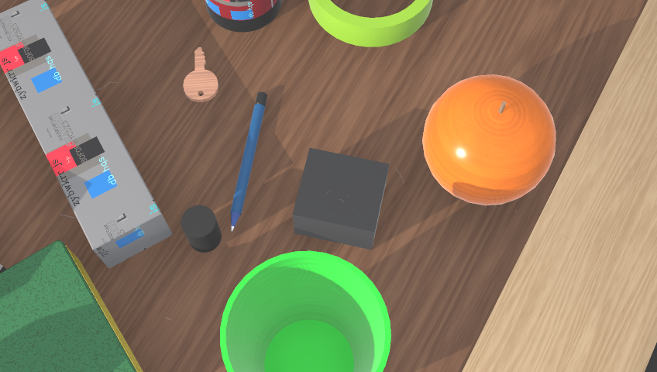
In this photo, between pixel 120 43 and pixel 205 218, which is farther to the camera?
pixel 120 43

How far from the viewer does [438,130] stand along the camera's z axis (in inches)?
18.86

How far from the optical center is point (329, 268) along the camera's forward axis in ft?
1.386

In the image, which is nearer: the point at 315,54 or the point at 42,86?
the point at 42,86

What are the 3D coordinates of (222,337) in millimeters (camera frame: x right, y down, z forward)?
(-53, 76, 398)

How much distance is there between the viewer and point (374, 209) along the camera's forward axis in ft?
1.594

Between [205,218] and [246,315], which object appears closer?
[246,315]

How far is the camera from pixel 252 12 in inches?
21.92

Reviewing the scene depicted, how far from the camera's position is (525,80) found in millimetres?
562

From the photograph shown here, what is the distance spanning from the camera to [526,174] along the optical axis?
471mm

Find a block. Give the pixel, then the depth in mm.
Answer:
(340, 198), 489 mm

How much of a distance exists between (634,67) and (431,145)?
1285mm

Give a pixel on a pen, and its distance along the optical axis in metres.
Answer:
(248,158), 0.530 metres

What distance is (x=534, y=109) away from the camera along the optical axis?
472 mm

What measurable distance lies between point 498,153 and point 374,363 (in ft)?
0.473

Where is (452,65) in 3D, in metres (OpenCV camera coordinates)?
(0.089, -0.086, 0.566)

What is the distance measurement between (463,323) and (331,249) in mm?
95

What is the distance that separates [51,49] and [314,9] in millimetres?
184

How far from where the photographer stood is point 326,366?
480 mm
